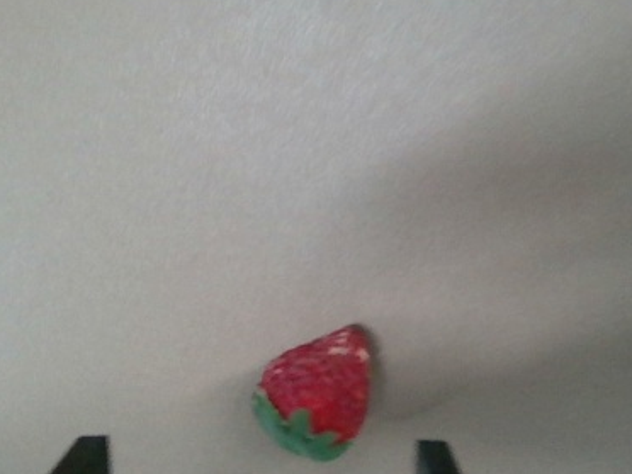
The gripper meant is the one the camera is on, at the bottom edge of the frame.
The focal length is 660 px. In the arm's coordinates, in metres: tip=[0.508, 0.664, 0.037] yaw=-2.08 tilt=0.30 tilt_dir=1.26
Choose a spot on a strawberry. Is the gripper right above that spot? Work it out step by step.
Strawberry: at (318, 395)
Spot straight below the gripper: (291, 428)
Offset right in the picture ~ 0.006 m
Offset up in the picture ~ 0.009 m
Picture right, in the arm's axes = (cos(yaw), sin(yaw)) = (cos(-2.08), sin(-2.08)) = (-0.487, -0.873)
Picture up, in the arm's axes = (-sin(yaw), cos(yaw)) = (0.873, -0.487)
Move = offset right * picture right + offset up * picture up = 0.006 * (-0.487, -0.873) + 0.009 * (0.873, -0.487) = (0.005, -0.010) m
New position = tip + move = (0.508, 0.664) + (0.005, -0.010) = (0.513, 0.654) m
Distance to move = sqrt(0.005**2 + (-0.010)**2) = 0.011 m
Lined up (within 0.02 m)? 0.011 < 0.02, so yes
